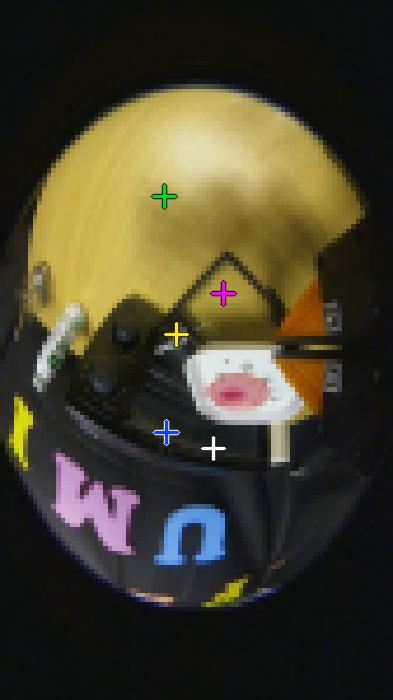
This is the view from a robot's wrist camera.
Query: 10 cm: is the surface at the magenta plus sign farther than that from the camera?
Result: yep
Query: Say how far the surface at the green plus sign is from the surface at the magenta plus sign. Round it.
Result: 16 cm
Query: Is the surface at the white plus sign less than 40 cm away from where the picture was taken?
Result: yep
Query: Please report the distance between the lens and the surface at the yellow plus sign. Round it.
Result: 22 cm
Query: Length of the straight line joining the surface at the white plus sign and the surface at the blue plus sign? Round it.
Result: 8 cm
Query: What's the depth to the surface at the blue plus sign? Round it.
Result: 18 cm
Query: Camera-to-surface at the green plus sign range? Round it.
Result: 15 cm
